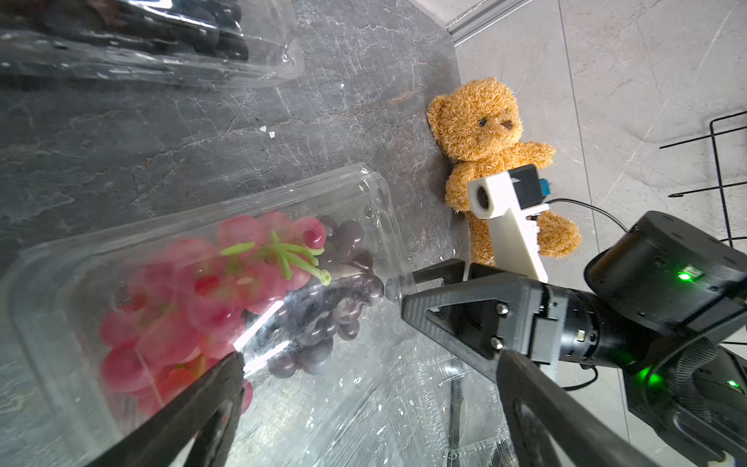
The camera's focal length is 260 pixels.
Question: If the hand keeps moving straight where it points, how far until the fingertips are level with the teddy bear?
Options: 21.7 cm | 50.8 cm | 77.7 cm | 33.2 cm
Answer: 33.2 cm

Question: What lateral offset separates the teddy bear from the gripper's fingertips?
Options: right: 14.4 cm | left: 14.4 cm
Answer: right: 14.4 cm

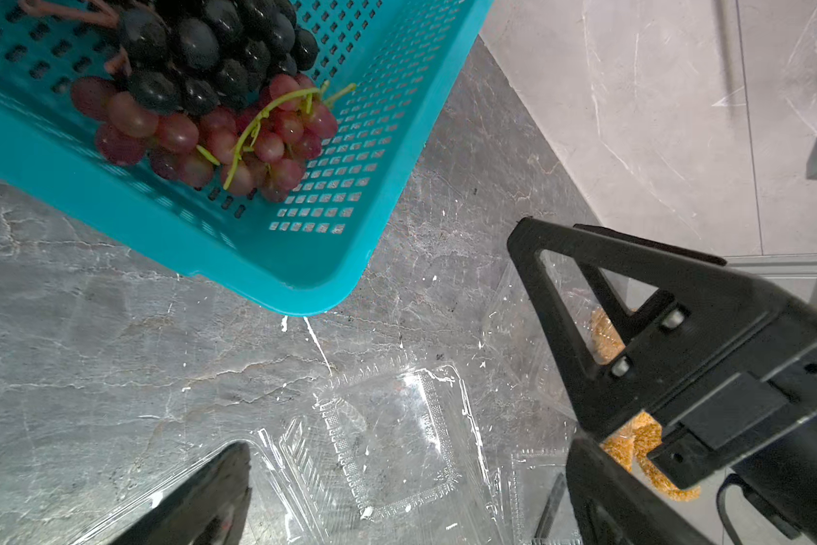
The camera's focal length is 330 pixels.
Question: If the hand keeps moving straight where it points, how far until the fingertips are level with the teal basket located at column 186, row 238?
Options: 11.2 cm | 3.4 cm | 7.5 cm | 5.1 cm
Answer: 5.1 cm

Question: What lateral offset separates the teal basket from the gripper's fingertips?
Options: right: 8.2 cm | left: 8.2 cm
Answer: left: 8.2 cm

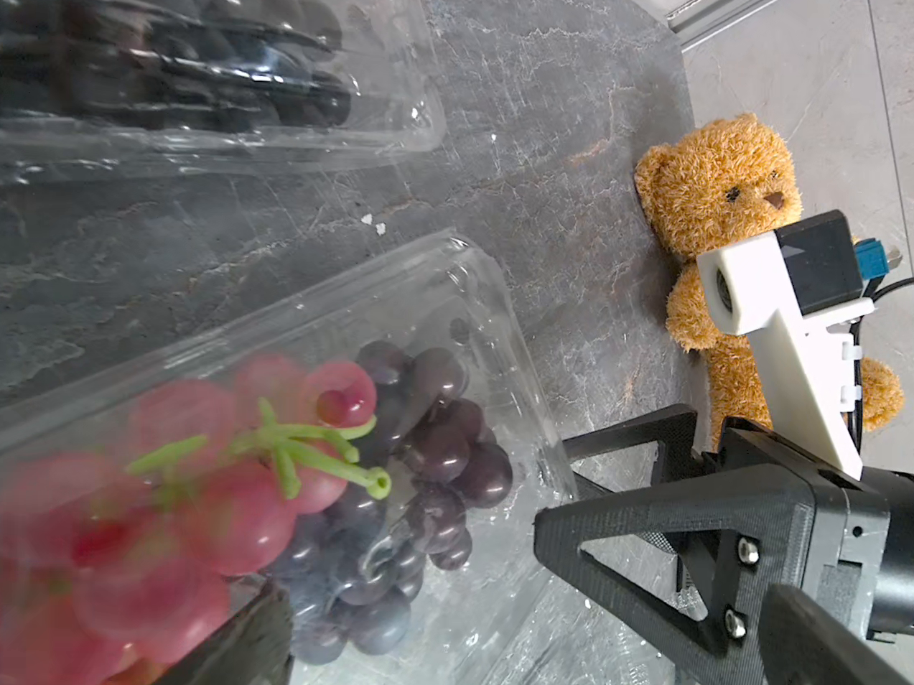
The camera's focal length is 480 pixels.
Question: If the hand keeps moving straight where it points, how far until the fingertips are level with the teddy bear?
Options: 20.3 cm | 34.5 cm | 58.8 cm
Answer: 34.5 cm

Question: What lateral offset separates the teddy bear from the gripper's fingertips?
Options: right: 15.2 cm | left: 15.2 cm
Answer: right: 15.2 cm

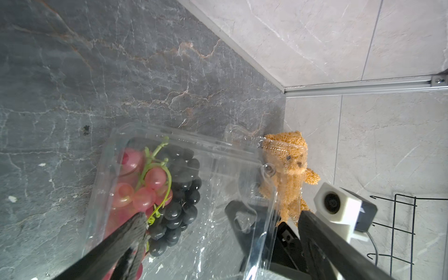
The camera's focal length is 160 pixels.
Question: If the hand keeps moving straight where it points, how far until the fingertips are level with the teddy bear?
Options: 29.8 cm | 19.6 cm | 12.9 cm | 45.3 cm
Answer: 29.8 cm

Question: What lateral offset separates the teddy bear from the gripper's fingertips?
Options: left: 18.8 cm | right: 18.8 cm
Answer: right: 18.8 cm

